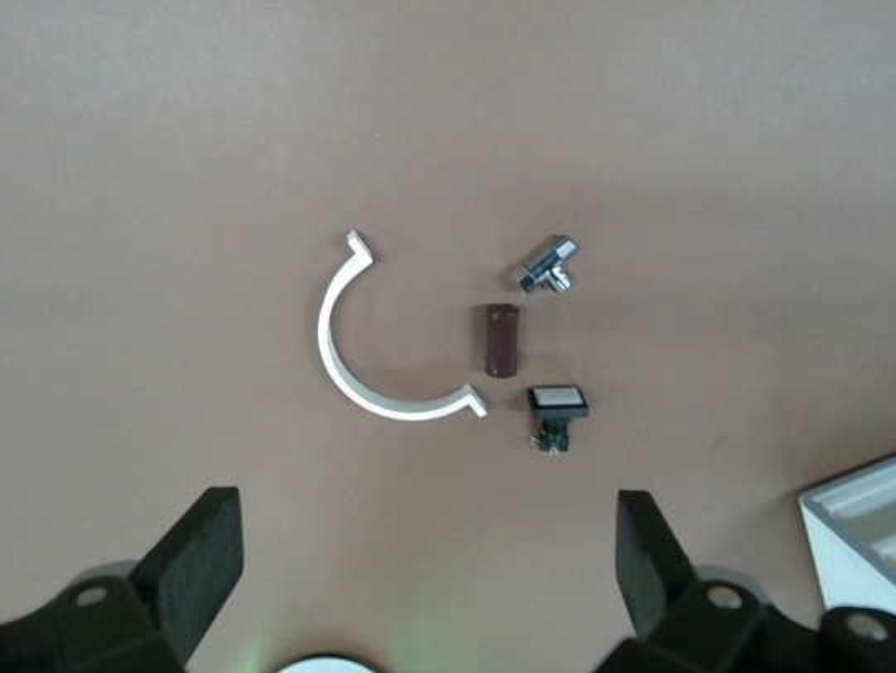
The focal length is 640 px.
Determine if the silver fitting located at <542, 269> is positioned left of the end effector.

No.

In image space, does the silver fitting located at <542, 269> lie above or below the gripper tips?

Above.

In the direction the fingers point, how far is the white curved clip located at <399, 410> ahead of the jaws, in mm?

407 mm.

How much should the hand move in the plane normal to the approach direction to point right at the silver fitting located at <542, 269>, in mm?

Right: 73 mm, up: 40 mm.

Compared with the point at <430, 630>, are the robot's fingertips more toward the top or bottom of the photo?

Top.

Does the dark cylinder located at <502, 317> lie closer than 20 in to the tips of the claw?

Yes.

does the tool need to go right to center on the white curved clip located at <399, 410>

No.

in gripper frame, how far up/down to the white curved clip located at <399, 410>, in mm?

Down: 87 mm.

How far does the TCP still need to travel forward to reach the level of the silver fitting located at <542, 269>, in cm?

39.5 cm.

